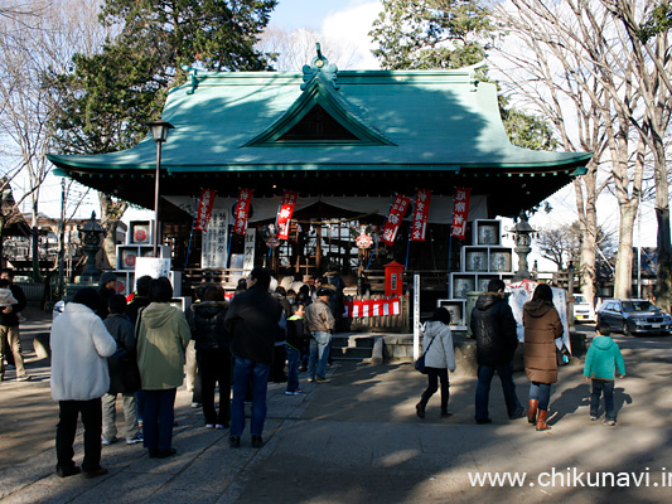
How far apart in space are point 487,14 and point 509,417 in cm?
1800

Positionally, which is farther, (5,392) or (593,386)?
(5,392)

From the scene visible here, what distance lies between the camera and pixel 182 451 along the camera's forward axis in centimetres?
563

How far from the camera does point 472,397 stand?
862 cm

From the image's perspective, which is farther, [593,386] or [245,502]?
[593,386]

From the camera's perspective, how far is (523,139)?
25.6m

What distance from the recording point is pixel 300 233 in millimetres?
16280

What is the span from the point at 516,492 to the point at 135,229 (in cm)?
1279

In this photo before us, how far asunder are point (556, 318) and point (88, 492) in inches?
210

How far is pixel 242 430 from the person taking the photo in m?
5.84

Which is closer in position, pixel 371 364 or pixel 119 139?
pixel 371 364

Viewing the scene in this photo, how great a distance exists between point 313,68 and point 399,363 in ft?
32.0

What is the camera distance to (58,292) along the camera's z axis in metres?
29.7

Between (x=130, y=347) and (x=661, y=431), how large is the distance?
243 inches

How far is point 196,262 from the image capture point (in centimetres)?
1652

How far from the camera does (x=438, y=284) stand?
49.1 ft

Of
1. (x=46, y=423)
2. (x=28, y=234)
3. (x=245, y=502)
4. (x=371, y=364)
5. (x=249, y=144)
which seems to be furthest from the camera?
(x=28, y=234)

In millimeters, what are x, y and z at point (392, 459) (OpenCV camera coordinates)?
(562, 2052, 5552)

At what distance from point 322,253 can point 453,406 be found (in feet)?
28.5

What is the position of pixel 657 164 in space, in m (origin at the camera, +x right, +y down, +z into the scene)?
(12.98, -3.54, 22.53)

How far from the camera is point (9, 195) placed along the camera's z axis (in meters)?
31.4

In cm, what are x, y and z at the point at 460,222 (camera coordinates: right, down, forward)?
(329, -78, 1476)

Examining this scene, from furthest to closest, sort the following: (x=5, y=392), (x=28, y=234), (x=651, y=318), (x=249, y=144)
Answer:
(x=28, y=234) → (x=651, y=318) → (x=249, y=144) → (x=5, y=392)
